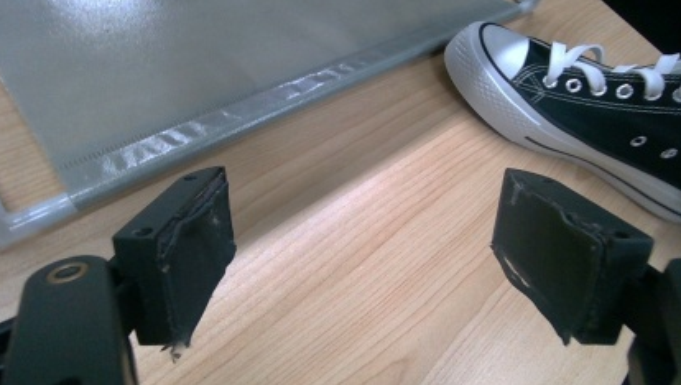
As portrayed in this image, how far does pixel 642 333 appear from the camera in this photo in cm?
6.9

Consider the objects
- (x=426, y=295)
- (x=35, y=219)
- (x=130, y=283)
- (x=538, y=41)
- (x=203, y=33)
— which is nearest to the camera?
(x=130, y=283)

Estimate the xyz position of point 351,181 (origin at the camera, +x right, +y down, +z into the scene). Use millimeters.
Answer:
(7, -7, 228)

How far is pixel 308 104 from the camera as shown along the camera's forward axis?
0.243m

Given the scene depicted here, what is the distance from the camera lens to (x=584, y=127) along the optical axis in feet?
0.840

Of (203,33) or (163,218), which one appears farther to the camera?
(203,33)

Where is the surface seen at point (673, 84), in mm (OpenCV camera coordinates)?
(224, -72, 238)

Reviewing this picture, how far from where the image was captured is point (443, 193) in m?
0.243

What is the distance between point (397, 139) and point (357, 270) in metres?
0.102

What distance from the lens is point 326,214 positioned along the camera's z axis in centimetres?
21.2

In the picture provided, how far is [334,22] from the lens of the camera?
11.30 inches

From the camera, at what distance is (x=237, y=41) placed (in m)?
0.250

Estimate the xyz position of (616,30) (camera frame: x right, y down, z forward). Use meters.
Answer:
(0.332, -0.195, 0.426)

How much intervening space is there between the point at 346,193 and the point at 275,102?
0.248 feet

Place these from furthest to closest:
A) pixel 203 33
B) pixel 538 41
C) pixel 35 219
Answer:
pixel 538 41
pixel 203 33
pixel 35 219

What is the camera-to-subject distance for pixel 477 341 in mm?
203

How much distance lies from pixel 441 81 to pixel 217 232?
258 mm

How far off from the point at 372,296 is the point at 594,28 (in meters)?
0.431

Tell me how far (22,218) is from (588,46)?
36.9cm

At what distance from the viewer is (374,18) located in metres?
0.303

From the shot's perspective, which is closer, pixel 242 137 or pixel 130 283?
pixel 130 283

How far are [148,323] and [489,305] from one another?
0.656 ft

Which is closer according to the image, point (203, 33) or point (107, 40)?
point (107, 40)
